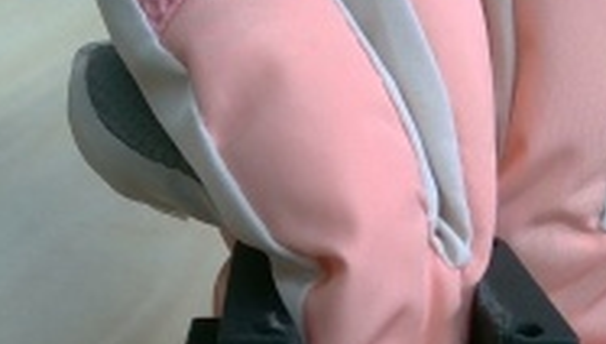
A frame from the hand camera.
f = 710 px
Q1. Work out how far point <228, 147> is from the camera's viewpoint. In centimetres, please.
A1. 7.7 centimetres.

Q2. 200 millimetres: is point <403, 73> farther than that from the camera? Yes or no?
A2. No.

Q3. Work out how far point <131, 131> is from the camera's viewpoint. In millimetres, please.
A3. 86 millimetres.

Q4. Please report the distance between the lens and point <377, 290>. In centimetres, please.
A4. 7.9 centimetres.

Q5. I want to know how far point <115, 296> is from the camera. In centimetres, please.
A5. 20.4 centimetres.

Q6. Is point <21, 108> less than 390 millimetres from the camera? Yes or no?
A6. Yes.

